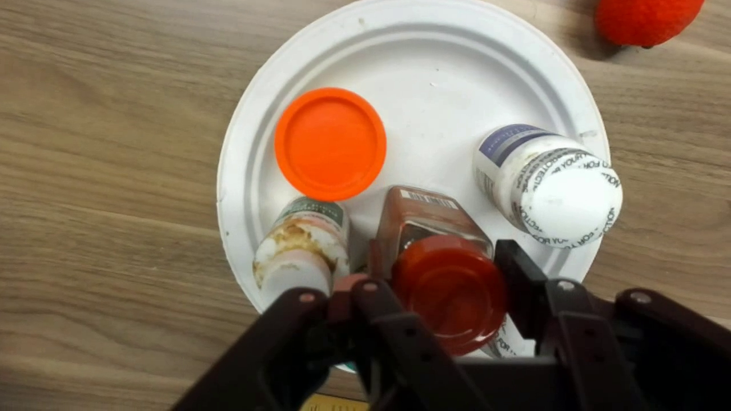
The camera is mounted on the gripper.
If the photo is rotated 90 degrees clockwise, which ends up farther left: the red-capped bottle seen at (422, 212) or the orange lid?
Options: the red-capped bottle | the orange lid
the red-capped bottle

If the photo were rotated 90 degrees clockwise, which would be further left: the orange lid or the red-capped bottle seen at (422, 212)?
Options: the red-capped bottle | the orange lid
the red-capped bottle

